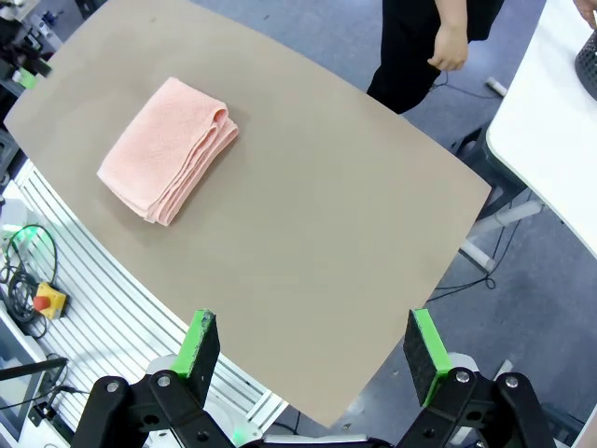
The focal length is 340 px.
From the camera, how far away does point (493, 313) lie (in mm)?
1500

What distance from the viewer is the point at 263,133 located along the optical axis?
2.187ft

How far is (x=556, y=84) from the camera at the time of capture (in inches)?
27.58

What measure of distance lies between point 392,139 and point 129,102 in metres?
0.603

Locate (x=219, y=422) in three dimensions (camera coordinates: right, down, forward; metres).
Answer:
(-0.180, 0.431, 0.662)

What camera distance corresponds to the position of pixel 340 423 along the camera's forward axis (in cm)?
144.4

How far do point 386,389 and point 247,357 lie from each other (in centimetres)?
114.8

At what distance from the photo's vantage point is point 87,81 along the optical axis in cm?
70.2

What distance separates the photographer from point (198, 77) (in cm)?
69.3

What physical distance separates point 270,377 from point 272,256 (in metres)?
0.229

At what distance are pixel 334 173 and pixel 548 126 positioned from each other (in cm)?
59.7

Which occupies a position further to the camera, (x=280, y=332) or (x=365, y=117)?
(x=365, y=117)

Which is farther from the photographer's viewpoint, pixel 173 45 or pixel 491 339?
pixel 491 339

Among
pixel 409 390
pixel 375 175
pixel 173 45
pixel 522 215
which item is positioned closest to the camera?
pixel 375 175

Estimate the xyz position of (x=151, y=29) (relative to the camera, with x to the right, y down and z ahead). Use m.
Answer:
(-0.393, -0.533, 0.725)

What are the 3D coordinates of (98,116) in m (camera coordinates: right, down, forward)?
(-0.485, -0.275, 0.682)

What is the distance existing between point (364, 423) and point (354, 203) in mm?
1291

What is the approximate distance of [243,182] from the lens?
649 mm

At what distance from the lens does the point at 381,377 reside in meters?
1.483

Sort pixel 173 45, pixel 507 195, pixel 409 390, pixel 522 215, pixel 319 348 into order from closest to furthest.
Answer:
1. pixel 319 348
2. pixel 173 45
3. pixel 522 215
4. pixel 507 195
5. pixel 409 390

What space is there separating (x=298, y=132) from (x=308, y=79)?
133 millimetres

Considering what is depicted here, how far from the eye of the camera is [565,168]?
661 millimetres
